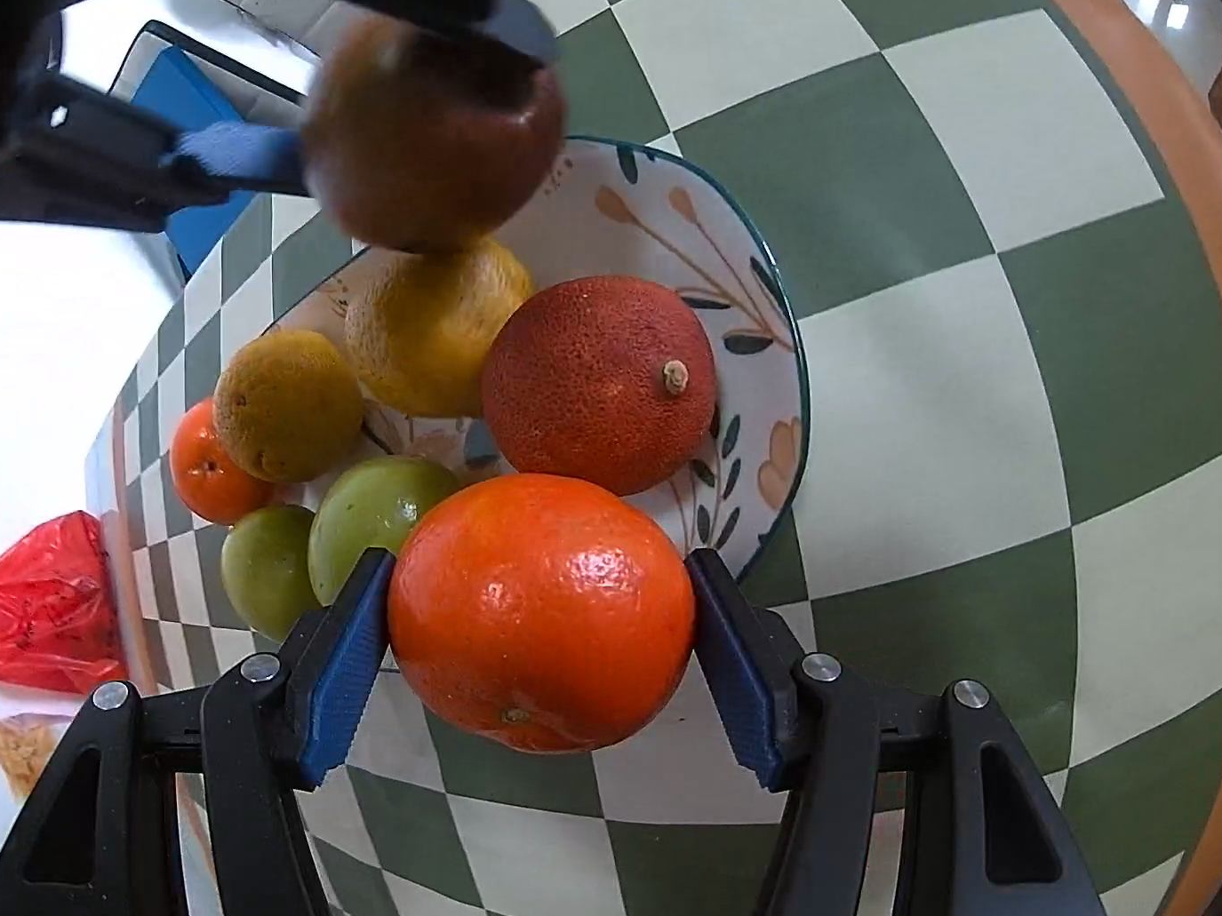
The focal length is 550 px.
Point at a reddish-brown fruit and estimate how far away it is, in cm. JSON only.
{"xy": [598, 380], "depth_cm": 11.0}
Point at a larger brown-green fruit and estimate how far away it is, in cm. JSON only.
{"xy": [431, 136], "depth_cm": 9.8}
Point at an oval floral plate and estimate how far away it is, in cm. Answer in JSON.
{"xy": [618, 208], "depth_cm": 15.2}
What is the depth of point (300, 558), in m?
0.20
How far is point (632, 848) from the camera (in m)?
0.15
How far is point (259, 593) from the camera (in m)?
0.19
